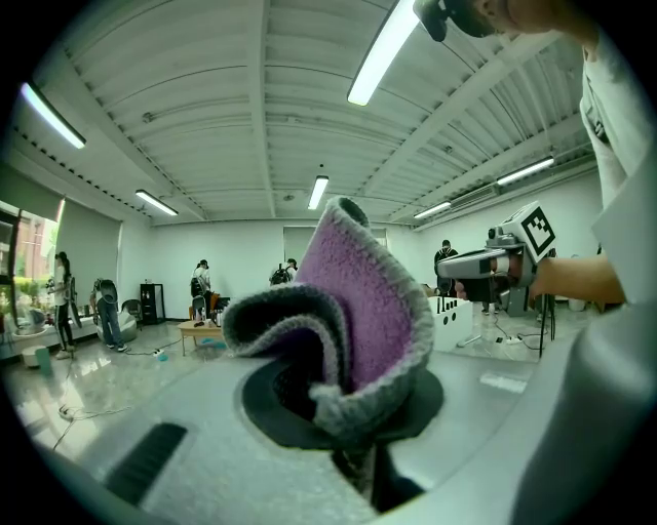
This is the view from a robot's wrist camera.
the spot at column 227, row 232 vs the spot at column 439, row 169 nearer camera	The spot at column 439, row 169.
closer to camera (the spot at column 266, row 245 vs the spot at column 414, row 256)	The spot at column 266, row 245.
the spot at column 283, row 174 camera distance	8 feet.
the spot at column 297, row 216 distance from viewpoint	14 feet.
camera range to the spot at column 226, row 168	7 feet.
